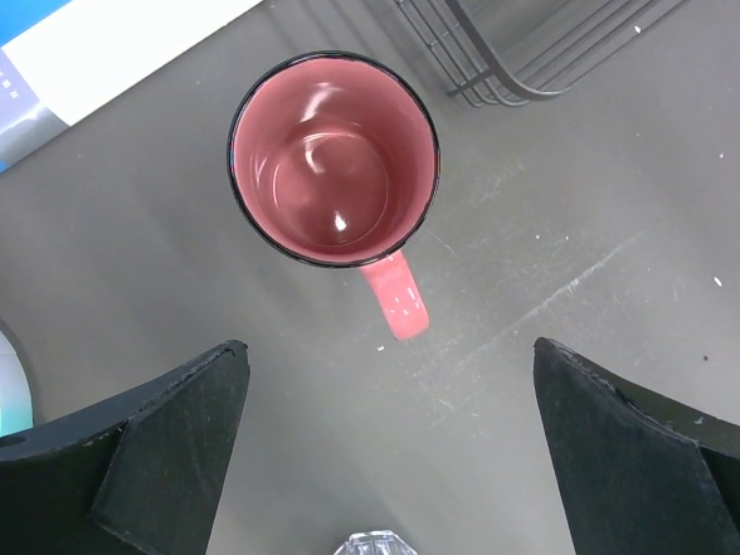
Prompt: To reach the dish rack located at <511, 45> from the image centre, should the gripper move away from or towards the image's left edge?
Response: away from

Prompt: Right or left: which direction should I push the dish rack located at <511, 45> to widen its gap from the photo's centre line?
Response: right

